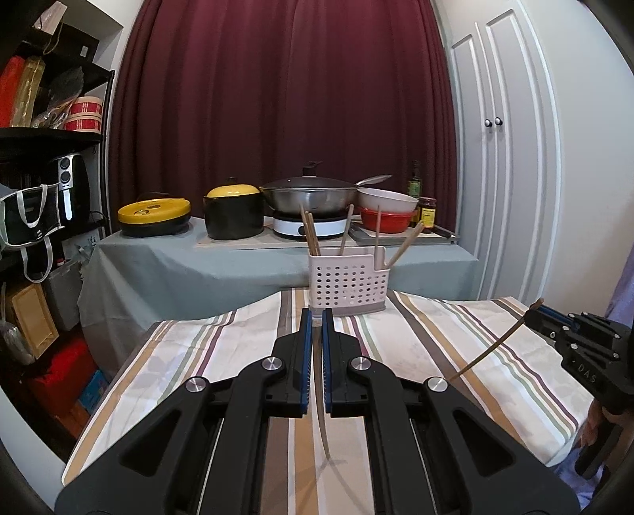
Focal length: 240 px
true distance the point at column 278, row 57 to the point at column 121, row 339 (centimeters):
135
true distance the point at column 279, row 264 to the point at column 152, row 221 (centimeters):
45
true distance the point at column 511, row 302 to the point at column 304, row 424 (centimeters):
67
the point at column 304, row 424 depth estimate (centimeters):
27
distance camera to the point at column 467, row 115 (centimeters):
89
